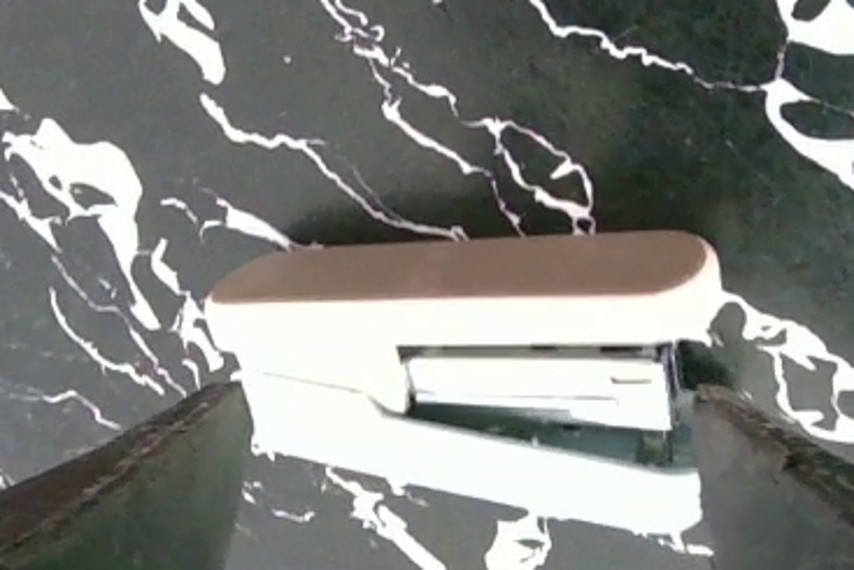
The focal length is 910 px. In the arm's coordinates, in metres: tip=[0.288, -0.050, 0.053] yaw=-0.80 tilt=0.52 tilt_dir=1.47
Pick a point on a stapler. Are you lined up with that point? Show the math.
Stapler: pixel (499, 371)
Spot straight below the gripper: (499, 349)
Gap right in the image ≈ -0.002 m
Gap up in the image ≈ -0.009 m
Image right, in the arm's axes = (cos(yaw), sin(yaw)) = (cos(-0.80), sin(-0.80)) = (0.697, -0.717)
Image up, in the arm's axes = (-sin(yaw), cos(yaw)) = (0.717, 0.697)
Move = gap right × image right + gap up × image up = -0.002 × (0.697, -0.717) + (-0.009) × (0.717, 0.697) = (-0.008, -0.005) m
New position = tip + move = (0.288, -0.050) + (-0.008, -0.005) = (0.280, -0.055) m
Distance to move = √((-0.008)² + (-0.005)²) = 0.009 m
Lined up (within 0.02 m)? 0.009 < 0.02, so yes
